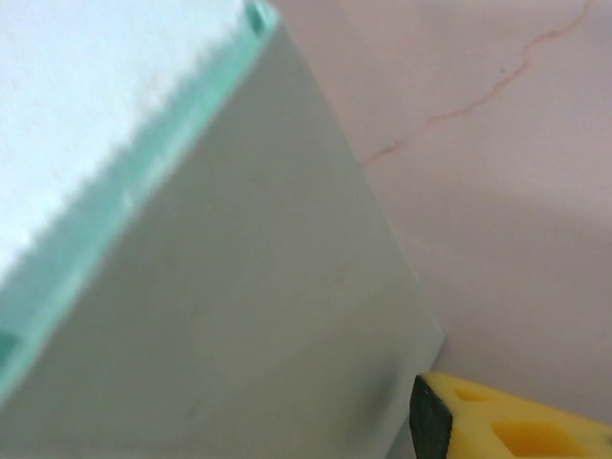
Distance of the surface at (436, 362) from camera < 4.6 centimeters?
Nope.

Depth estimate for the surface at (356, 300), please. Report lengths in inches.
2.8 inches.

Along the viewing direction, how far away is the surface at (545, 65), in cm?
12.7 centimeters.

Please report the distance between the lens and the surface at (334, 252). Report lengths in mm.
62 millimeters.

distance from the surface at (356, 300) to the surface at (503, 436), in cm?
3.3 centimeters.

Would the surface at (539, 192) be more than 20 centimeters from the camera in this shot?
Nope.

